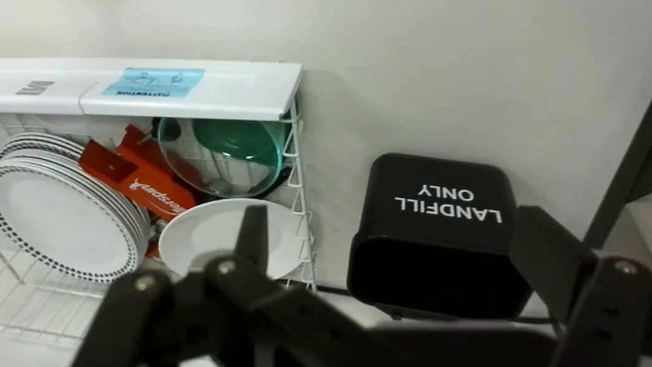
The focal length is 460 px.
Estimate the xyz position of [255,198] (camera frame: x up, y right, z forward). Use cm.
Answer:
(-2.1, -10.2, 65.1)

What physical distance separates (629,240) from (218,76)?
560 mm

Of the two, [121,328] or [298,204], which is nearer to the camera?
[121,328]

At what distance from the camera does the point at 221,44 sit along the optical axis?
529 mm

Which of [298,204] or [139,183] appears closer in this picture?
[139,183]

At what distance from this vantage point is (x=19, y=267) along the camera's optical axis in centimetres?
84.0

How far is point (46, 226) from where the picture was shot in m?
0.705

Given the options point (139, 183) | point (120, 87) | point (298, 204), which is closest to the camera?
point (120, 87)

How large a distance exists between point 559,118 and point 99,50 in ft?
1.838

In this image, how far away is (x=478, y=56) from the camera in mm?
496

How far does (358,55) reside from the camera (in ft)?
1.685

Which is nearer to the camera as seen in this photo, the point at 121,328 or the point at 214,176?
the point at 121,328

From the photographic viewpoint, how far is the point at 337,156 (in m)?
0.613

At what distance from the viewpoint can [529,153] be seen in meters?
0.568

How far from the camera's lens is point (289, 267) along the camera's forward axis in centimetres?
72.8

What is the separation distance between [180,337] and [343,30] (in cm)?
44.5

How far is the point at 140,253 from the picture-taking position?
69.3 cm

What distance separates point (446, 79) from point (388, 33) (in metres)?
0.086

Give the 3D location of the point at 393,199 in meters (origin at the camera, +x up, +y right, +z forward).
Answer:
(-0.018, 0.075, 0.511)

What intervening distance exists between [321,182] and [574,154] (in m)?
0.318

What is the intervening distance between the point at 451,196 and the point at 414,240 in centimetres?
8.9

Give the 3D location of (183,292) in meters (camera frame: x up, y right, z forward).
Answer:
(-0.027, -0.035, 0.111)

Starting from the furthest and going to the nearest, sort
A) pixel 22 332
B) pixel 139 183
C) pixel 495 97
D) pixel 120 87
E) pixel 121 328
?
pixel 22 332
pixel 139 183
pixel 495 97
pixel 120 87
pixel 121 328
